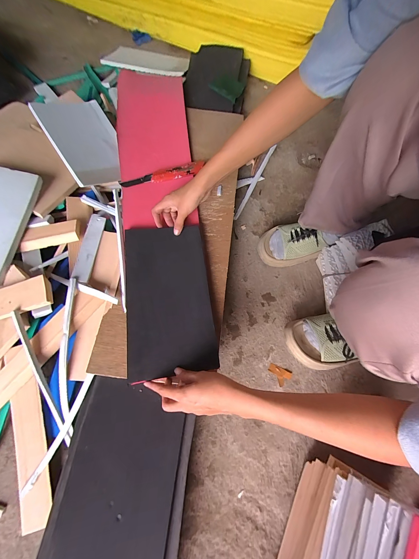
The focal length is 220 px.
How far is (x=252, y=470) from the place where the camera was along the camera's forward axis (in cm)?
40.0

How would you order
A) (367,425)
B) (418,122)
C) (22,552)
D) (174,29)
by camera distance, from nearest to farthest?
(418,122) → (367,425) → (22,552) → (174,29)

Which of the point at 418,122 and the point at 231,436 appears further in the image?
the point at 231,436

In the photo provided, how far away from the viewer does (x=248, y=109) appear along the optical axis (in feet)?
2.524

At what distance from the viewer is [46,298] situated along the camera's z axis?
374mm

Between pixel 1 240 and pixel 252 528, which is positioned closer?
pixel 252 528

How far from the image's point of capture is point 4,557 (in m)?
0.343

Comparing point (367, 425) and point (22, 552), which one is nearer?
point (367, 425)

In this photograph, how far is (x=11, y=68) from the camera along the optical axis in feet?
2.349

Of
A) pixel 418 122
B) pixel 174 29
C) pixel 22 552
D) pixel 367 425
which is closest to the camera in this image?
pixel 418 122

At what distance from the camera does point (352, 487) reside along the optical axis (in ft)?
0.935

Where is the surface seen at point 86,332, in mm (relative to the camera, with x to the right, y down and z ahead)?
(-230, 99, 411)

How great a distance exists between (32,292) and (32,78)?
0.825 m

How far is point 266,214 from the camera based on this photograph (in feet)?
1.976

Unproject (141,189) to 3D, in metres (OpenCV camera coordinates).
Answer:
(-0.159, -0.211, 0.513)

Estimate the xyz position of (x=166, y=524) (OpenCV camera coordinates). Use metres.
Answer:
(-0.064, 0.361, 0.324)

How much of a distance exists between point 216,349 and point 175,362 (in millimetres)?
75

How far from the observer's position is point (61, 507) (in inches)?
12.66

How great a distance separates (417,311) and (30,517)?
0.591 metres

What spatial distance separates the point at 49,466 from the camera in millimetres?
366

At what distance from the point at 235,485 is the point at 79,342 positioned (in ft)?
1.256

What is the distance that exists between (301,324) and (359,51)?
41.3cm

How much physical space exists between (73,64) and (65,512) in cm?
131.3
